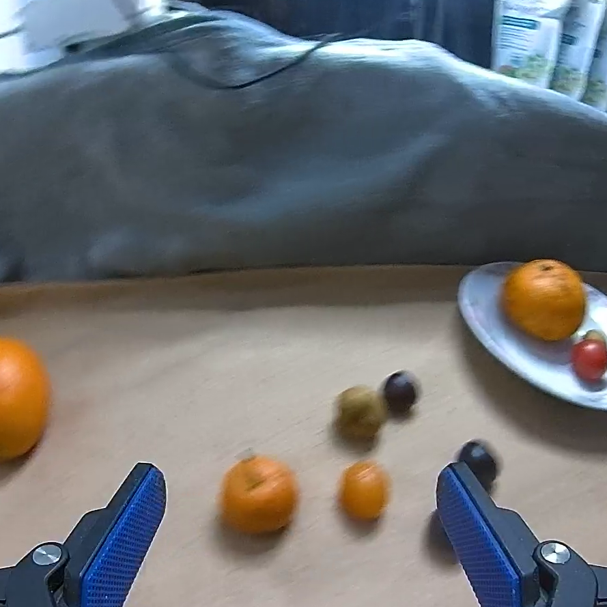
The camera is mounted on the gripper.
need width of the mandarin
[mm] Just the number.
36

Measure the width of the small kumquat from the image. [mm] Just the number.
24

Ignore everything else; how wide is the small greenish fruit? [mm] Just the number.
28

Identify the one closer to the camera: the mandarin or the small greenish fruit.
mandarin

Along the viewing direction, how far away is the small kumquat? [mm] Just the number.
192

